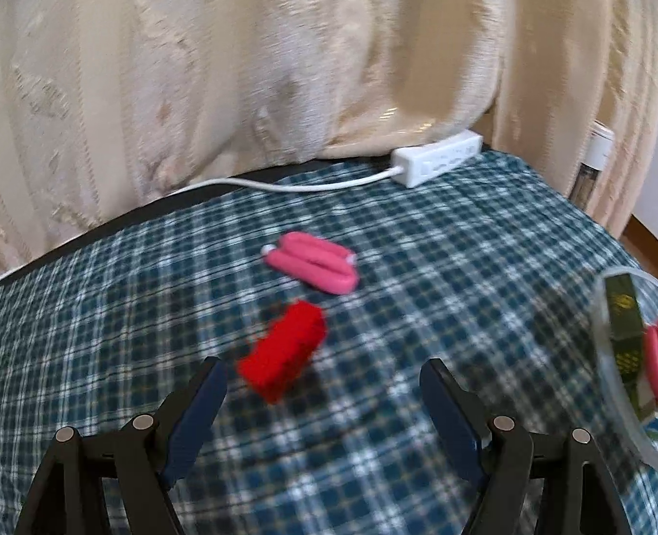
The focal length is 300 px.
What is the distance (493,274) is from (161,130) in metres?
0.392

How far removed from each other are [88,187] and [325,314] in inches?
14.13

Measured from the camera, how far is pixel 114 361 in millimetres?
192

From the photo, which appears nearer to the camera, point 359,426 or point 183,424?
point 183,424

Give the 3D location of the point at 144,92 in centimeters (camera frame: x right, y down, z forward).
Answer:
(-21.0, -20.5, 25.4)

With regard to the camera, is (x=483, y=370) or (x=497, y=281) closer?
(x=483, y=370)

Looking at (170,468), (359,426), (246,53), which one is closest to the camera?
(170,468)

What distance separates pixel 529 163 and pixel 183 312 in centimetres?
63.4

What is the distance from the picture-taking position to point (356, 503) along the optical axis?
0.128m

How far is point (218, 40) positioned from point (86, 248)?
1.013 ft

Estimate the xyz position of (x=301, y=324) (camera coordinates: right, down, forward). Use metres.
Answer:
(-0.017, 0.035, 0.182)

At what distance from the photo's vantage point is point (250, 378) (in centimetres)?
15.7

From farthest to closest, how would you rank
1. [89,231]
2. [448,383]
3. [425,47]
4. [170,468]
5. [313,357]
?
[89,231], [425,47], [313,357], [448,383], [170,468]

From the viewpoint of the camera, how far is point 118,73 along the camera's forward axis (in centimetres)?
22.4

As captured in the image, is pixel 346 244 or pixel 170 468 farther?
pixel 346 244

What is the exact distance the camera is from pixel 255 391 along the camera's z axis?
18.1 cm

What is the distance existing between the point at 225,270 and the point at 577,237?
0.414m

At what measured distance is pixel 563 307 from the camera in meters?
0.212

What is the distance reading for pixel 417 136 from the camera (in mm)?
332

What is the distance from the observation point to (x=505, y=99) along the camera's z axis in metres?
0.417

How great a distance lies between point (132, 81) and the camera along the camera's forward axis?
23.9 cm

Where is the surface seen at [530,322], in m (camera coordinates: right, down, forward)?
(0.168, 0.044, 0.206)

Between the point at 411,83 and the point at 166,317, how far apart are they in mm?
401
